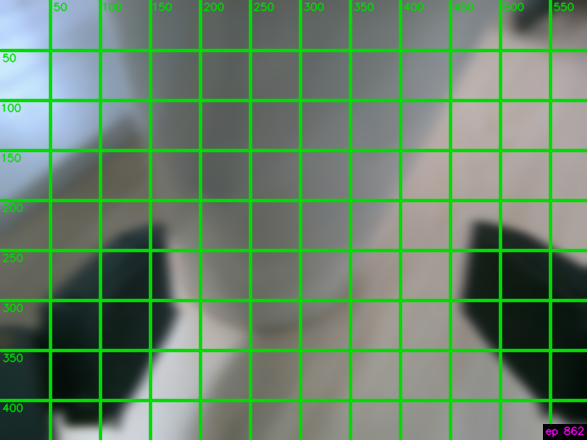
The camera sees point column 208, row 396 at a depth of 15 centimeters.
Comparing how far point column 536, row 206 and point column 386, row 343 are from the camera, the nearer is point column 386, row 343.
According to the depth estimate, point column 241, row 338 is 17 centimeters from the camera.
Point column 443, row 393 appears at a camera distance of 17 centimeters.
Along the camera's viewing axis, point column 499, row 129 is 28 centimeters out.
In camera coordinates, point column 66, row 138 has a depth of 19 centimeters.
